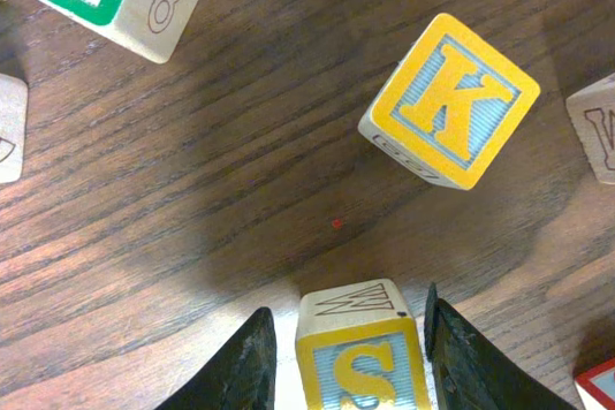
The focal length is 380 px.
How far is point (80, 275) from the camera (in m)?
0.113
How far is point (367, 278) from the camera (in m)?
0.118
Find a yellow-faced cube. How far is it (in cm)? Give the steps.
Location: (358, 348)
Edge pixels: (299, 361), (417, 341)
Span in the image = √((417 − 299)² + (361 − 341)²) = 120 px
True span ≈ 2.7 cm
Distance = focal length × true span ÷ span in the image = 380 × 2.7 ÷ 120 = 8.6 cm
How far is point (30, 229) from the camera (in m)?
0.111
